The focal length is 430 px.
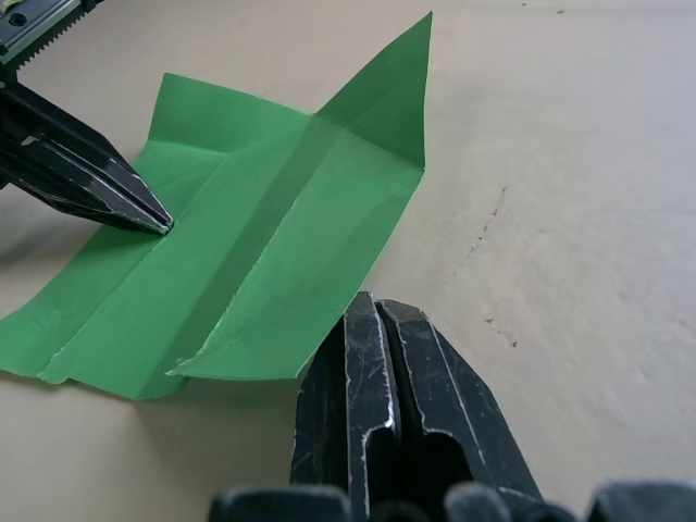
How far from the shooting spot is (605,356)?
9.1 cm

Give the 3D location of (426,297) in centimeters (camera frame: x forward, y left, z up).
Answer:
(11.1, -2.1, -1.0)

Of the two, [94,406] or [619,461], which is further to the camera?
[94,406]

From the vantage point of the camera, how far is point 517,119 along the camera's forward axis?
14.7cm

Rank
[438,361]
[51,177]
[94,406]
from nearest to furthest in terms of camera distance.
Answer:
[438,361], [94,406], [51,177]

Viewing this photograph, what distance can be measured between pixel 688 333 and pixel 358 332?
0.073 metres

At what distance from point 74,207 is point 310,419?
0.462 ft

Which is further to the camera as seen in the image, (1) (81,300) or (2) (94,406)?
(1) (81,300)

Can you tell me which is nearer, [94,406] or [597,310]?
[597,310]

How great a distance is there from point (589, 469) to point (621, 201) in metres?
0.074

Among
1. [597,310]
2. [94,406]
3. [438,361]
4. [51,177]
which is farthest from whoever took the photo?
[51,177]

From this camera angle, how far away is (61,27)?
6.27 inches

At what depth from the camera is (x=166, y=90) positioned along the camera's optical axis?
19.1cm

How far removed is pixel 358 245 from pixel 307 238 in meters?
0.014

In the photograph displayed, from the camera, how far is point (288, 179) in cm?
15.0

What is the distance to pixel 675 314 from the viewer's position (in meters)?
0.093

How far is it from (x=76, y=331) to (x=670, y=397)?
167 millimetres

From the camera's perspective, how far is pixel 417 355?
0.225ft

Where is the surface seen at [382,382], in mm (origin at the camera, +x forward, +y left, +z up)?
(64, -5, -19)

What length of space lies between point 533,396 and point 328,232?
0.065 meters

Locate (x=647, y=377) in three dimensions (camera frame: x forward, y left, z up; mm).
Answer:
(86, -61, -25)

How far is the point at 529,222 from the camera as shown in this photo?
0.120 meters

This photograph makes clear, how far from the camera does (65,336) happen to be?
143mm
